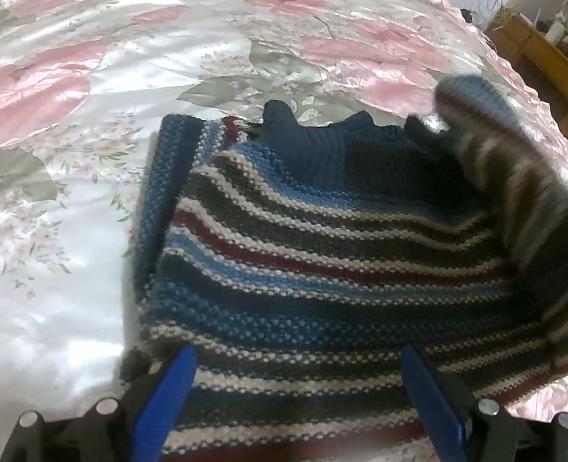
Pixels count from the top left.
**Is the spot at <191, 266> further back in the scene than the spot at <187, 445>? Return a boolean.**
True

**Has the spot at <206, 404> got more than 20cm of space between it and the camera? Return a boolean.**
False

**What's the distance from my viewpoint to the striped knit sweater @ <321, 259>?**
16cm.

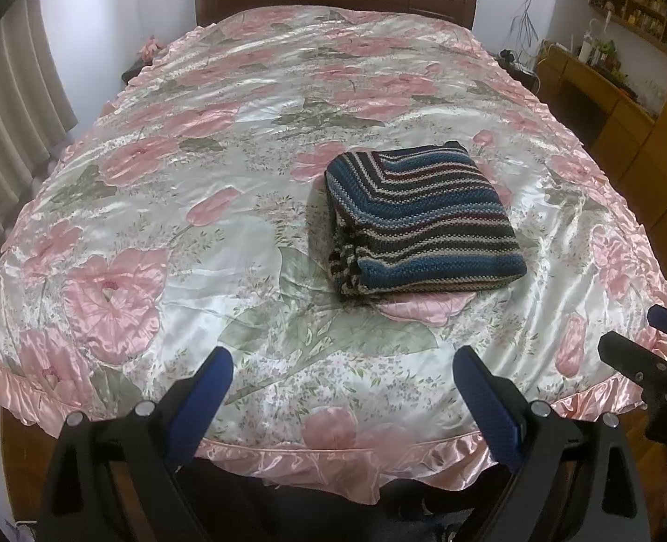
**Is the pink floral satin bedspread @ <164, 210> further back in the scene than the striped knitted garment @ <418, 221>? Return a boolean.**
True

**Has the spot at <566, 352> got more than 60cm of space between it and the camera? Return a boolean.**
False

**What's the distance from my viewpoint to the spot at <307, 130>?**
56cm.

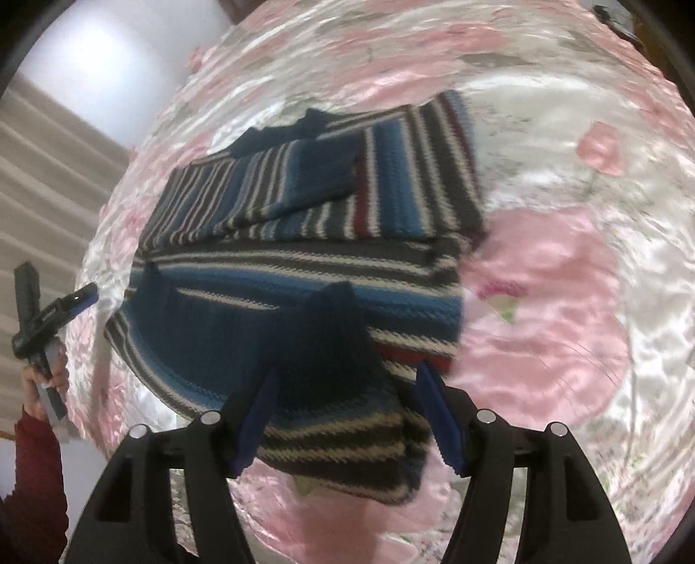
**Is the spot at <150, 386> further back in the scene than the spot at <549, 226>? Return a boolean.**
True

**Has the spot at <180, 116> got more than 20cm of space between it and the camera? Return a boolean.**
True

**What's the distance from my viewpoint to the sweater @ <312, 260>?**
23cm.

